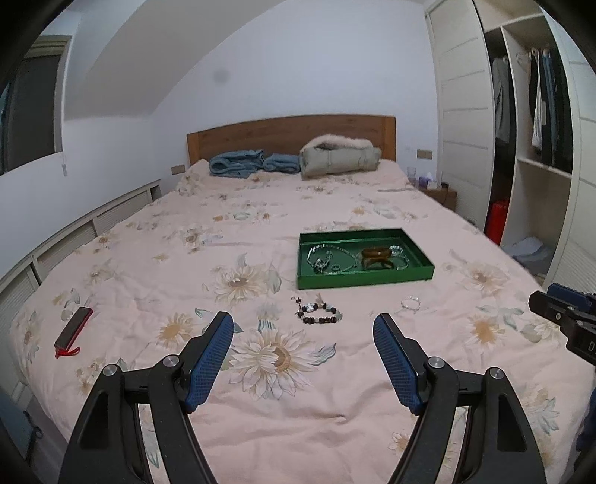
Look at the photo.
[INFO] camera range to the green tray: 0.46 m
